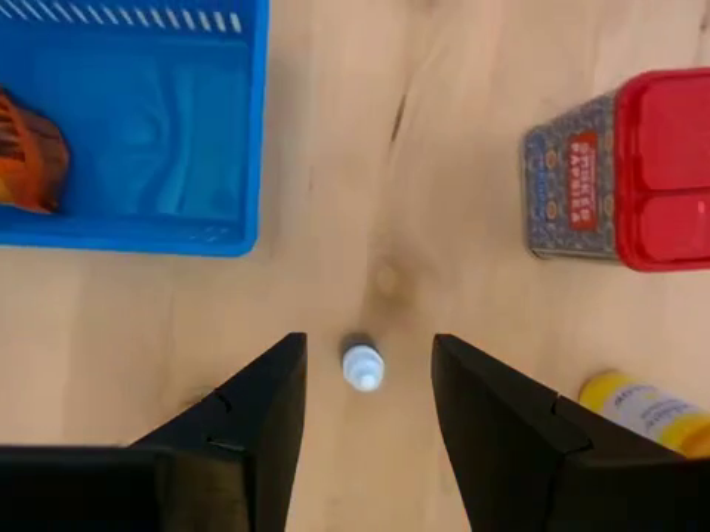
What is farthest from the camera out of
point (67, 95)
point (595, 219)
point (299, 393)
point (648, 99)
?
point (67, 95)

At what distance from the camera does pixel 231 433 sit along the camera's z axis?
61 mm

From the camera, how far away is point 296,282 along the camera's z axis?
0.236 meters

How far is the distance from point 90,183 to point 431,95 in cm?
17.0

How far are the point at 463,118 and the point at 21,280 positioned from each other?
0.232 meters

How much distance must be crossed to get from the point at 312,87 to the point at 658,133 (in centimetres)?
14.5

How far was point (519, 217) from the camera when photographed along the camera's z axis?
0.797 feet

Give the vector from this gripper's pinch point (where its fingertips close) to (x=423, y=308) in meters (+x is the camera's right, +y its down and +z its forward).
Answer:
(0.031, 0.001, 0.132)

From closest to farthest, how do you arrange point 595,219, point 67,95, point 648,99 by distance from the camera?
1. point 648,99
2. point 595,219
3. point 67,95

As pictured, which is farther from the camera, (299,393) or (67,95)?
(67,95)

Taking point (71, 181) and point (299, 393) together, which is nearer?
point (299, 393)

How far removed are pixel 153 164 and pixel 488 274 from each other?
0.569 feet

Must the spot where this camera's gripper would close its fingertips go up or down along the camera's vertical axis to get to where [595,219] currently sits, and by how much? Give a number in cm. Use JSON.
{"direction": "up", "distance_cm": 3.7}

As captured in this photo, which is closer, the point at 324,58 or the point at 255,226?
the point at 255,226

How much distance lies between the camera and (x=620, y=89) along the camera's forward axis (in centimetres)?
16.5

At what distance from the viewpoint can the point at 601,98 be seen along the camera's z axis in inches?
7.09

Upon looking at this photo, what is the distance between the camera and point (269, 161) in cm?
23.2

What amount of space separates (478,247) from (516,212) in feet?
0.084

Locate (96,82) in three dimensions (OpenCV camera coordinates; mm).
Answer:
(-124, -89, 222)

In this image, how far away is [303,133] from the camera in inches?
9.15

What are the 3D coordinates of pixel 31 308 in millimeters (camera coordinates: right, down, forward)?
(-161, 21, 227)

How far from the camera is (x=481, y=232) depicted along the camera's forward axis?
0.242 metres

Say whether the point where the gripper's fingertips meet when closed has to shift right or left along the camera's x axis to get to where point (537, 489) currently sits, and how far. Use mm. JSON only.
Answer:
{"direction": "right", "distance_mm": 21}

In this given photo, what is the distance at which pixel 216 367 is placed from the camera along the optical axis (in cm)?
23.6

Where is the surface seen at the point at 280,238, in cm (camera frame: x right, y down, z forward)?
(-3.7, -1.3, 23.5)

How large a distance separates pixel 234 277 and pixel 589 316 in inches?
7.07

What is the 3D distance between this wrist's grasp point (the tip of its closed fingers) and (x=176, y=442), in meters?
0.058
